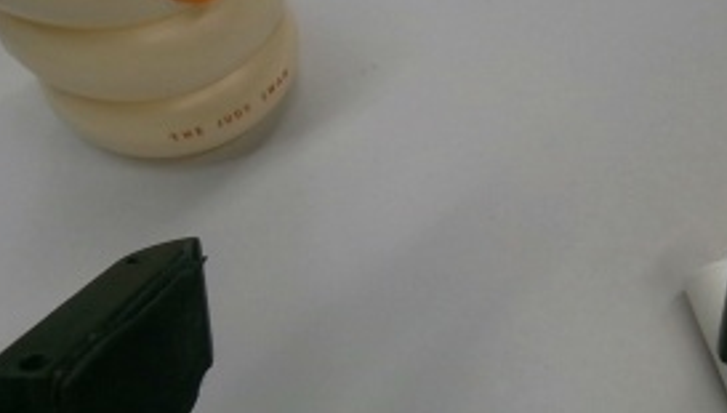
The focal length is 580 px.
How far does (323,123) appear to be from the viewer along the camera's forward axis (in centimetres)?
24.8

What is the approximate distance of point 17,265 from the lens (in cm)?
21.9

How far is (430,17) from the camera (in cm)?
28.2

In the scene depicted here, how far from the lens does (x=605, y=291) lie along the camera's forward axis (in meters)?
0.202

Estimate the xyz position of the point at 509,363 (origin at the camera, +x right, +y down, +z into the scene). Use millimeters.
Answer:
(49, 53, 190)

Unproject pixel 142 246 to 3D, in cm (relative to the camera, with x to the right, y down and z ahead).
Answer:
(-8.2, 1.5, 22.0)

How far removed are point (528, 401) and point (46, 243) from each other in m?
0.183

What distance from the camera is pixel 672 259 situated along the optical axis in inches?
8.14

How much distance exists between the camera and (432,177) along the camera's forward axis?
0.231m

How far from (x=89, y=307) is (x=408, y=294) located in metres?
0.142

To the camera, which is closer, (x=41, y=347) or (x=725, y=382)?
(x=41, y=347)

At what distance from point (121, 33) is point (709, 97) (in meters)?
0.237

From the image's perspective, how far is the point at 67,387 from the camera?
0.062 metres

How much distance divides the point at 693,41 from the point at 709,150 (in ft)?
0.220

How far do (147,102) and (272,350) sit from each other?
9.7 centimetres

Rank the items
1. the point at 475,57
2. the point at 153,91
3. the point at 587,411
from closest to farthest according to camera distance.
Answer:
the point at 587,411, the point at 153,91, the point at 475,57

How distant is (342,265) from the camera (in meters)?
0.213

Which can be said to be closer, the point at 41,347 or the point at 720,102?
the point at 41,347

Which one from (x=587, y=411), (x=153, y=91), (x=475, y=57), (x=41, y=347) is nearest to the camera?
(x=41, y=347)

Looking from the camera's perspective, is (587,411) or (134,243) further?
(134,243)

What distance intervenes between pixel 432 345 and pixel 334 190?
0.239 ft

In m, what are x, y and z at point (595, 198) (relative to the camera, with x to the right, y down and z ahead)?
(0.092, -0.003, 0.223)

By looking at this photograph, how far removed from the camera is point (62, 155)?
0.245 metres
